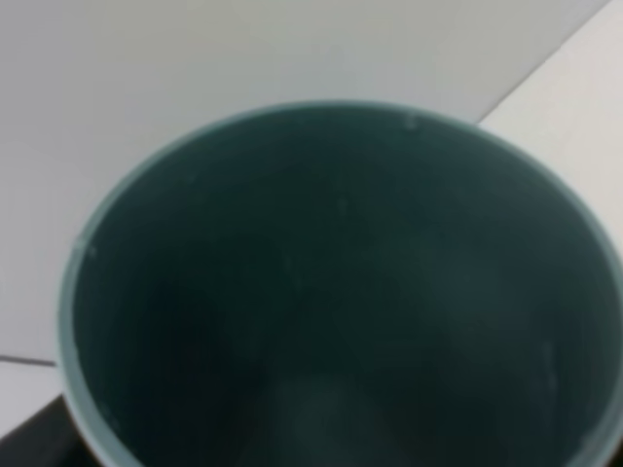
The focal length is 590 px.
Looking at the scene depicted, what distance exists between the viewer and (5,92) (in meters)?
0.245

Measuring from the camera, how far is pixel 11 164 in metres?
0.262

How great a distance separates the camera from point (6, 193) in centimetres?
26.9
